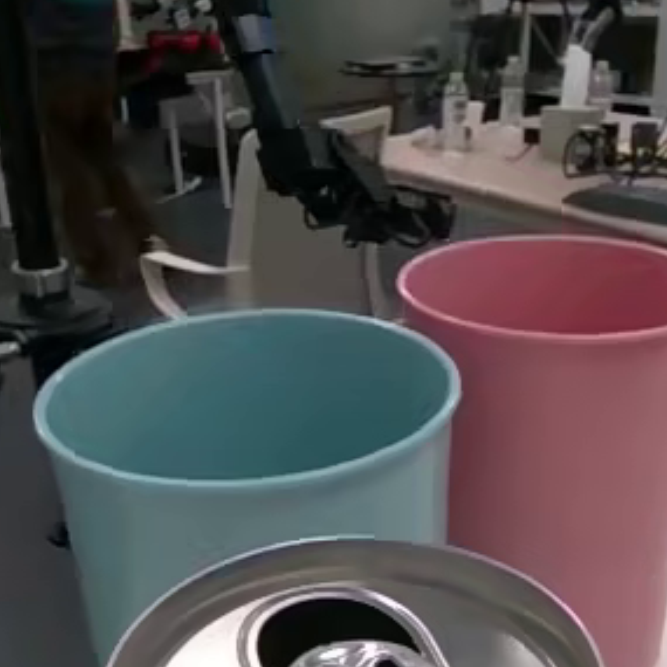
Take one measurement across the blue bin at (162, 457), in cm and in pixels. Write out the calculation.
True span ≈ 15.4 cm
Edges: (67, 516), (456, 375)
Apparent span = sqrt((456 - 67)^2 + (516 - 375)^2) = 414 px
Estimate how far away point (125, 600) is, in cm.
32.6
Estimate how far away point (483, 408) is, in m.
0.43
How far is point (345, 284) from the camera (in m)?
2.10
